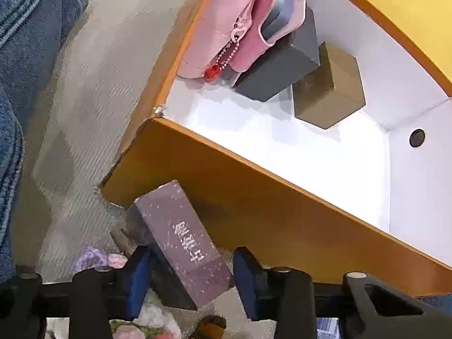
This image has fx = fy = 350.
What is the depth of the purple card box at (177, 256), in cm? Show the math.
Actual size ≈ 5.1 cm
Opposite edges: (142, 195), (206, 304)
Size in pixels = sqrt((206 - 142)^2 + (304 - 195)^2) = 126 px
Distance from the camera = focal length * actual size / size in pixels = 350 * 5.1 / 126 = 14.2 cm
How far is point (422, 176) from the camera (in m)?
0.315
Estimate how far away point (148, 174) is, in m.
0.165
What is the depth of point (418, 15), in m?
0.373
